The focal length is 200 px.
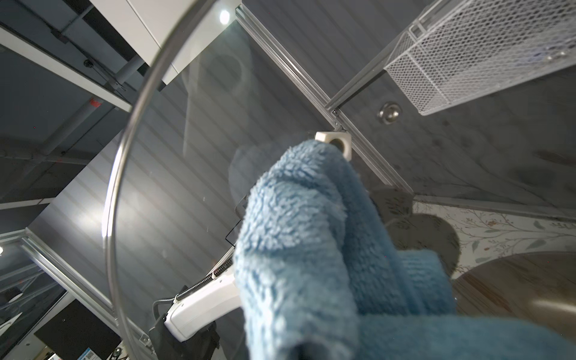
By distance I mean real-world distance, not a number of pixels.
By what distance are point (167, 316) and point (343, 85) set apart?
0.709 metres

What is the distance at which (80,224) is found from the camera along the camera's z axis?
66.7 centimetres

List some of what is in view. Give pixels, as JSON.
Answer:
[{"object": "cloth", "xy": [295, 249]}]

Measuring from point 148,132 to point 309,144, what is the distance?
784mm

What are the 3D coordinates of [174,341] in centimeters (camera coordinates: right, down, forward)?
(-18.0, 26.5, 34.7)

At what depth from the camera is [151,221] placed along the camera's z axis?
692 mm

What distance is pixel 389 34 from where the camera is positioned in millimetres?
428

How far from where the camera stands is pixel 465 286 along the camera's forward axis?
1.268 feet

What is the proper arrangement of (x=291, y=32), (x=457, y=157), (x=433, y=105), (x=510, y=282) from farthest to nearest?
(x=291, y=32) > (x=457, y=157) > (x=510, y=282) > (x=433, y=105)

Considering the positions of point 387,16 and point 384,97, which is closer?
point 387,16

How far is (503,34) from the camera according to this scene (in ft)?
0.797

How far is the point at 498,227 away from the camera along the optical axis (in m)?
0.472

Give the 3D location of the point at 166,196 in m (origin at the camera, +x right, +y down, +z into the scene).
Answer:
(-0.387, 0.064, 0.697)

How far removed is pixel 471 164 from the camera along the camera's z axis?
51.9 centimetres

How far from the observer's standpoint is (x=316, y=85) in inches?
29.64

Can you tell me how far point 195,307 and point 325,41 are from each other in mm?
667

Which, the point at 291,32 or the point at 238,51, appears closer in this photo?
the point at 291,32

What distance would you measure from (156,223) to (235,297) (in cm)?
51.9
